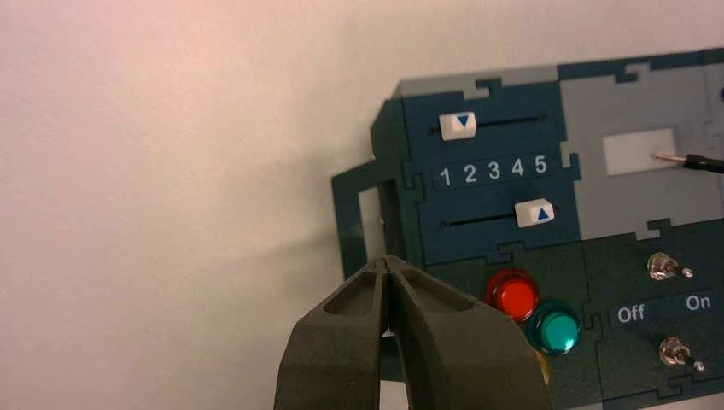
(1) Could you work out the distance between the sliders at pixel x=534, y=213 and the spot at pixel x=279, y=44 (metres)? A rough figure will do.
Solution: ~0.23 m.
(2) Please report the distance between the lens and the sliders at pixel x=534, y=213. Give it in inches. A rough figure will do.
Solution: ~8 in.
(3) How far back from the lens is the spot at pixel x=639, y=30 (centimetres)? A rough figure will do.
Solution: ~31 cm.
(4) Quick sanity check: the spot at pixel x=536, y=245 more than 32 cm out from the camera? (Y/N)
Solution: N.
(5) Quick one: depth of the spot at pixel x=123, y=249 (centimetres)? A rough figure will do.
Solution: ~28 cm.
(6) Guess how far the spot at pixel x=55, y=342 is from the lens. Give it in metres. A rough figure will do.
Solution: ~0.27 m.
